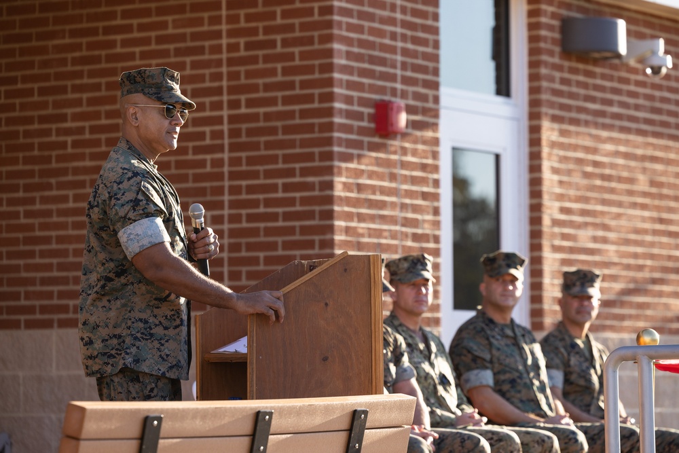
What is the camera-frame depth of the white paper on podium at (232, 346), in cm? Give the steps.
Opposite edges: (211, 353), (247, 336)
Actual size parallel to the image plane ≈ 14.3 cm
Apparent size = √((247 − 211)² + (353 − 336)²) = 40 px
Focal length ≈ 2180 px
Depth = focal length × actual size ÷ apparent size = 2180 × 14.3 ÷ 40 = 779.4 cm
